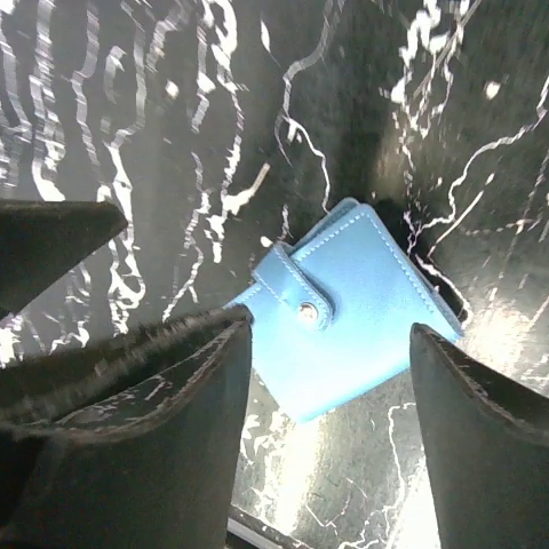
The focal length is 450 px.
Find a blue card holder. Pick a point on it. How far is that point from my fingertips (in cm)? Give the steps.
Where the fingertips would meet: pixel (332, 337), depth ≈ 14.9 cm
Blue card holder: pixel (336, 300), depth ≈ 20.6 cm
Forward = object depth − fingertip depth = 20.6 − 14.9 = 5.7 cm
Right of the fingertips ≈ 0.2 cm
Down from the fingertips ≈ -1.0 cm
Straight-line distance = √(forward² + right² + down²) = √(5.7² + 0.2² + (-1.0)²) = 5.8 cm
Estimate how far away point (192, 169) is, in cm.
23.6
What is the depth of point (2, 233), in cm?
17.2
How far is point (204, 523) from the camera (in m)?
0.095
